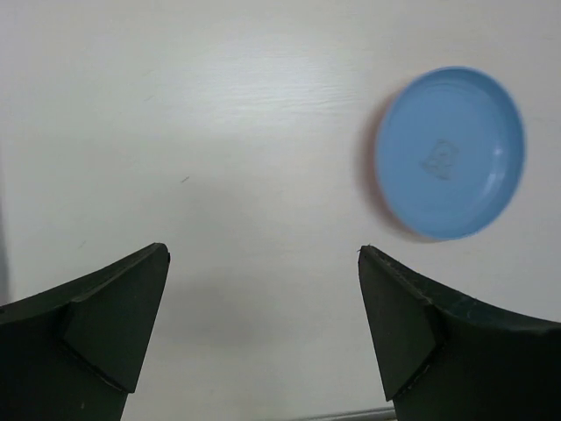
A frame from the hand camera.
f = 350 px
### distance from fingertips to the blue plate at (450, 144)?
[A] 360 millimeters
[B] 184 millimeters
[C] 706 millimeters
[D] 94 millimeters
[A]

